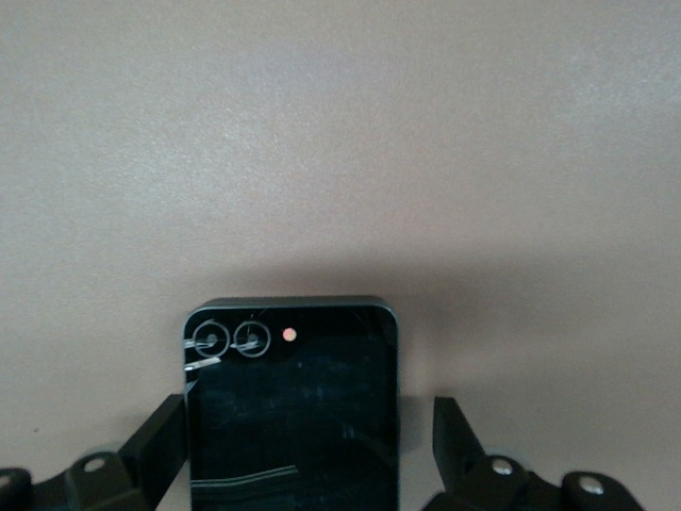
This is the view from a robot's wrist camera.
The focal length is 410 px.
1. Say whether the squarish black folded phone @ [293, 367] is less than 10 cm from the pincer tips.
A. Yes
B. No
A
